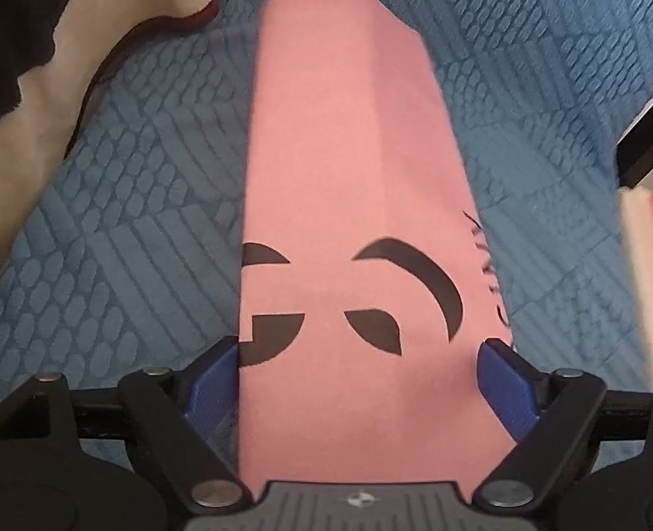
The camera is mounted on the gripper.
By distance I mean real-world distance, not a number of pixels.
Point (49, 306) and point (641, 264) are 0.385 m apart.
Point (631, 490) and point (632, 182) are 0.404 m apart.
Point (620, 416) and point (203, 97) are 0.244 m apart.
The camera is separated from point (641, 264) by 0.323 m.
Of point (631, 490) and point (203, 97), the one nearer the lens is point (631, 490).
